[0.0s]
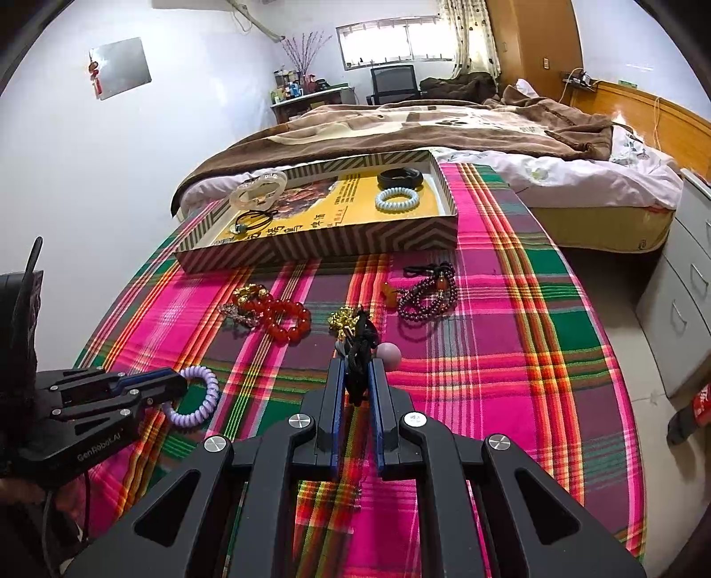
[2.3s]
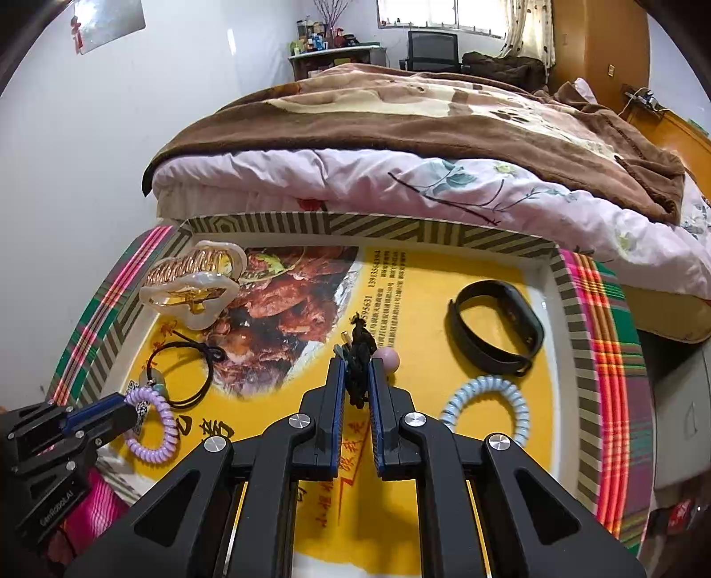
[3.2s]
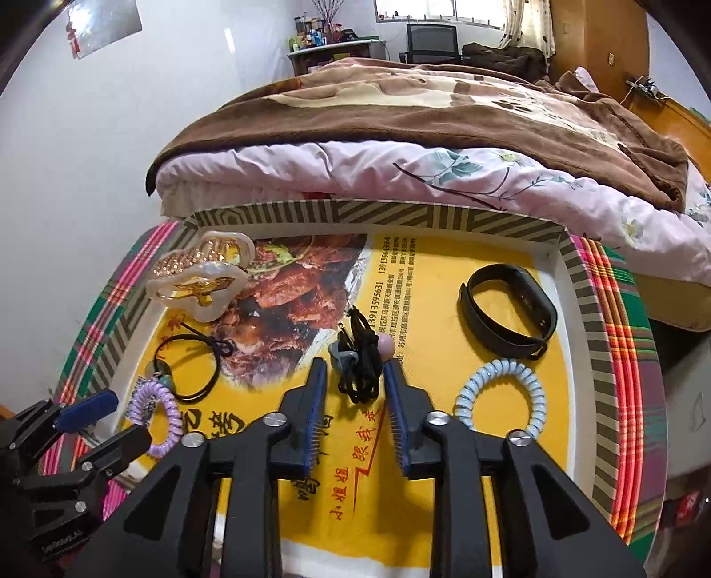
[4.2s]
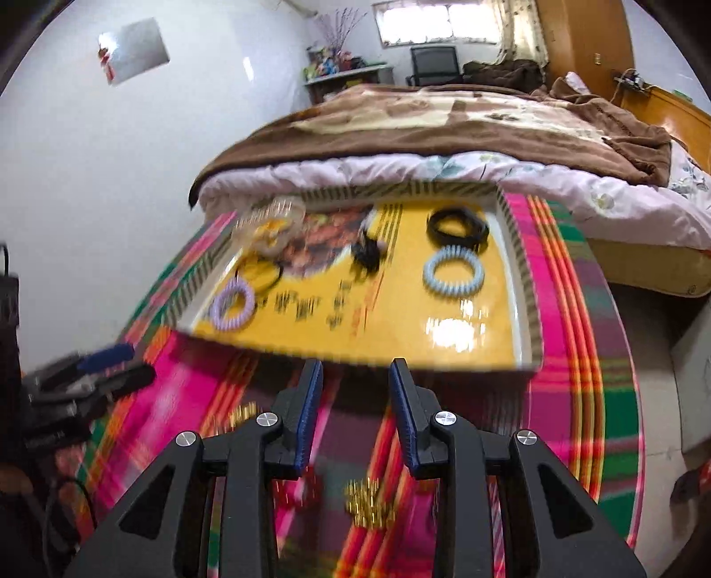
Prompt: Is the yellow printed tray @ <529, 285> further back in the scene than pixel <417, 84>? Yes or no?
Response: no

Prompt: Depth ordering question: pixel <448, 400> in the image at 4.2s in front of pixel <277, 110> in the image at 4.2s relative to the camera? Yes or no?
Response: yes

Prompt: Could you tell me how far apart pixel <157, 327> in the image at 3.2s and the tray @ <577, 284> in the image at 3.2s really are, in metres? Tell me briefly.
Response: The distance is about 0.322 m.

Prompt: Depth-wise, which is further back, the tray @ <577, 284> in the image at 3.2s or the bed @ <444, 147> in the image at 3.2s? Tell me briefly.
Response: The bed is the farther one.

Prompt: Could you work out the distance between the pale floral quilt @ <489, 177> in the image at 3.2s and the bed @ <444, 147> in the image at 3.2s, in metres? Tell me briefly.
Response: Best guess: 0.115 m.

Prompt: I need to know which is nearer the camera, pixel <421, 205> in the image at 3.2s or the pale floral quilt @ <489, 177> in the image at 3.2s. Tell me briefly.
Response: That's pixel <421, 205> in the image at 3.2s.

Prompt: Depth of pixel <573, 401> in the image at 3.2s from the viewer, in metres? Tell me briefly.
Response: Approximately 0.114 m.

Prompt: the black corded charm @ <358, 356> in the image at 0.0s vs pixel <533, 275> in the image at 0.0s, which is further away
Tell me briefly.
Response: Pixel <533, 275> in the image at 0.0s.

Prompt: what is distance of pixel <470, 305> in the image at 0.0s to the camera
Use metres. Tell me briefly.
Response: 0.188 m from the camera.

